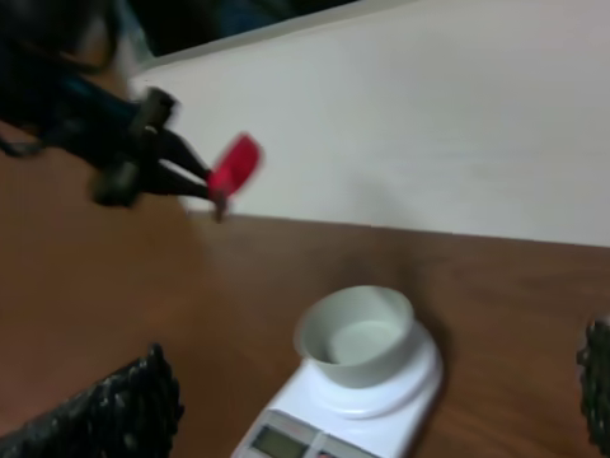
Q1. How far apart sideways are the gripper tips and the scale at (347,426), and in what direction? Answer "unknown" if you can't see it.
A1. Probably 2.0 cm to the left.

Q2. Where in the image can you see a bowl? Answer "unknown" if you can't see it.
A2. (356,333)

